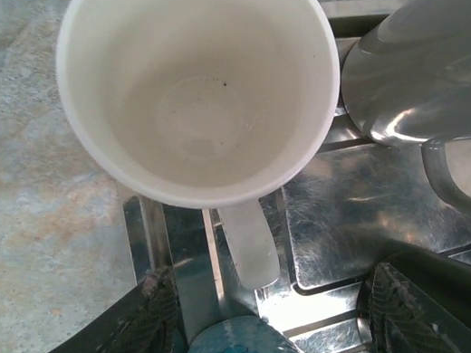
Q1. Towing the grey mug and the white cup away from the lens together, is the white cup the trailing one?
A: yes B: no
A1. B

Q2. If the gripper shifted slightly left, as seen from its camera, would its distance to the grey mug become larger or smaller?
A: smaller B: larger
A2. B

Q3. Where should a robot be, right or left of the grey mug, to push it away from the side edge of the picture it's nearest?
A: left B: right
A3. B

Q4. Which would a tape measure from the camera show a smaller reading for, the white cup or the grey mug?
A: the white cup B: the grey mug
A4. B

